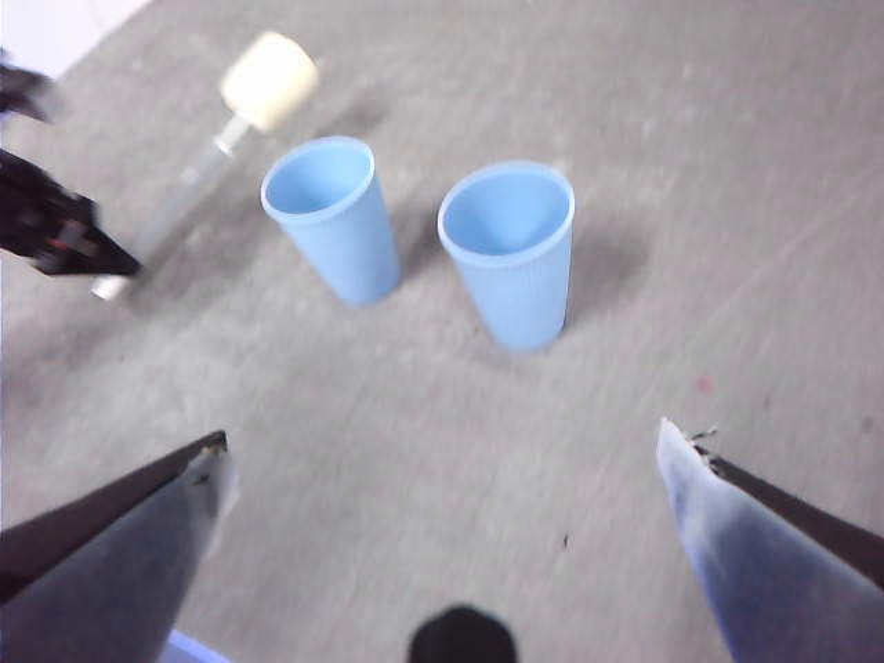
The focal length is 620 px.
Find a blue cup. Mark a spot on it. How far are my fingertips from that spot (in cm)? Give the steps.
Where the fingertips would meet: pixel (452, 449), depth ~ 13.4 cm
Blue cup: pixel (321, 192), depth ~ 46.6 cm
Ahead = object depth - fingertip depth = 46.6 - 13.4 = 33.2 cm
Right of the fingertips ~ -9.8 cm
Down from the fingertips ~ -12.8 cm
Total distance = sqrt(ahead**2 + right**2 + down**2) = sqrt(33.2**2 + (-9.8)**2 + (-12.8)**2) = 36.9 cm
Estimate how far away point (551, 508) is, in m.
0.37
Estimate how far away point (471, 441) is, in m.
0.40
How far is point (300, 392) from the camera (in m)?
0.46
